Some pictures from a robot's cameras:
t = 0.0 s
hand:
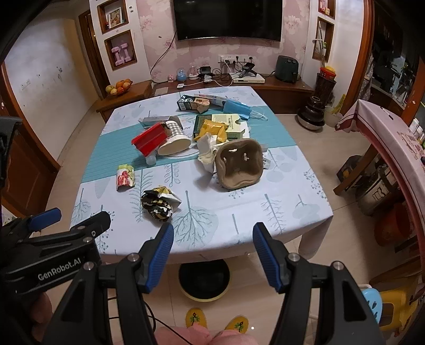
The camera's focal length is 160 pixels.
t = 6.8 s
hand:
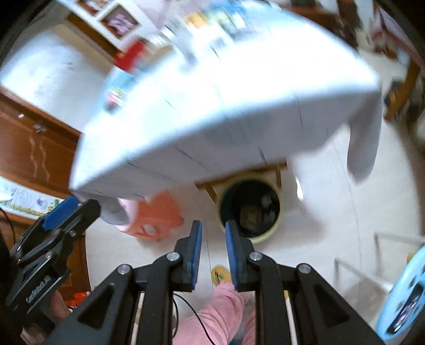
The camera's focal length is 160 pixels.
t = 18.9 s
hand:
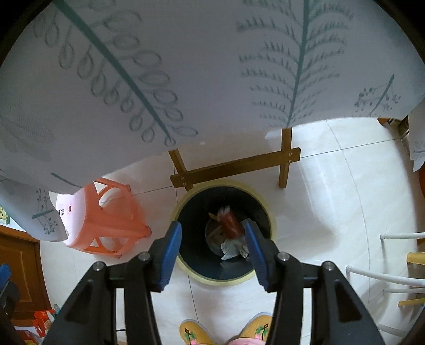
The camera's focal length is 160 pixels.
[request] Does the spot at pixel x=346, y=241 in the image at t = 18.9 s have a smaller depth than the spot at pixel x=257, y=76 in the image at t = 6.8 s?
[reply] no
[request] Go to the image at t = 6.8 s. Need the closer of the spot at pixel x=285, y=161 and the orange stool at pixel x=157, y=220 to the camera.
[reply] the spot at pixel x=285, y=161
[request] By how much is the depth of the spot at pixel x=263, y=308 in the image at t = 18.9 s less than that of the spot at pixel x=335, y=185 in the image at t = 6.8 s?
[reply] 7.3 inches
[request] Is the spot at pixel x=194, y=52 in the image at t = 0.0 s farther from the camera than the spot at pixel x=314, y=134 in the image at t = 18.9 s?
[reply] yes
